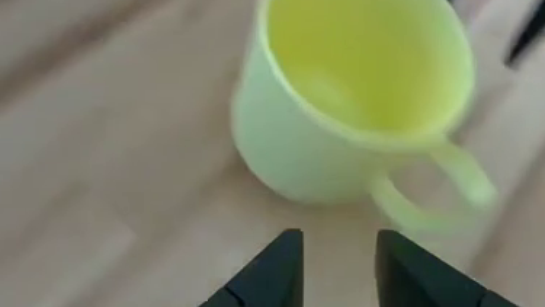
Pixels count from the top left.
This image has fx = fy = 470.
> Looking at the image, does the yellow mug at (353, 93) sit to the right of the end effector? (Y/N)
Y
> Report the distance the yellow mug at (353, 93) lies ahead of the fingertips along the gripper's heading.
About 5.8in
